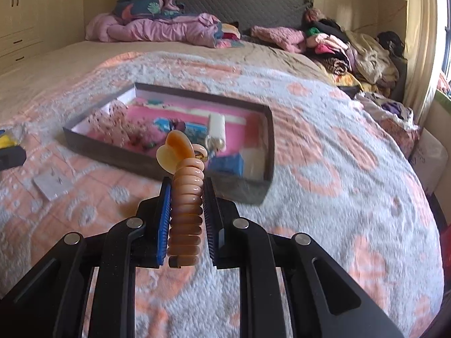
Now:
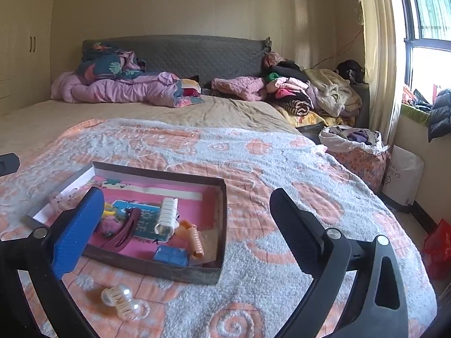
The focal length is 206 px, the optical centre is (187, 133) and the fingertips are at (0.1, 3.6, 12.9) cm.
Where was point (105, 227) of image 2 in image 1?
[147, 138]
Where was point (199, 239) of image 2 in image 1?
[246, 158]
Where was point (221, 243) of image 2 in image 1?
[268, 160]
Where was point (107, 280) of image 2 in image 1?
[145, 192]
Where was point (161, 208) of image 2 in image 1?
[210, 123]
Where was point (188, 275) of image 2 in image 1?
[235, 189]
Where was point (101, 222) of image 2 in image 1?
[143, 134]
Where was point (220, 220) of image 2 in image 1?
[266, 142]
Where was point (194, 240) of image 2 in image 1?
[241, 158]
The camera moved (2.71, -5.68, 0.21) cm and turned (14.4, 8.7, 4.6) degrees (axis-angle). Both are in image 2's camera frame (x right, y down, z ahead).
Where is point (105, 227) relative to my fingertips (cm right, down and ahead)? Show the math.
Match in image 1: (147, 138)
Lens distortion: too large to triangulate
Estimated depth ≈ 25.9 cm
Right of the camera ≈ -11.9 cm
Down from the camera ≈ 13.8 cm
Offset = (right, down, depth) − fingertips = (-11.9, 13.8, 25.9) − (0.1, 3.6, 12.9) = (-12.0, 10.2, 13.0) cm
Would the fingertips close on that exact spot? no
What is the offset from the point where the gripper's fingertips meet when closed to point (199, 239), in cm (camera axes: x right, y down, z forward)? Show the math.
Match in image 1: (246, 158)
Lens distortion: too large to triangulate
Estimated depth ≈ 26.5 cm
Right of the camera ≈ 1.8 cm
Down from the camera ≈ 15.3 cm
Offset = (right, down, depth) − fingertips = (1.8, 15.3, 26.5) − (0.1, 3.6, 12.9) = (1.7, 11.7, 13.6) cm
Would the fingertips close on that exact spot? no
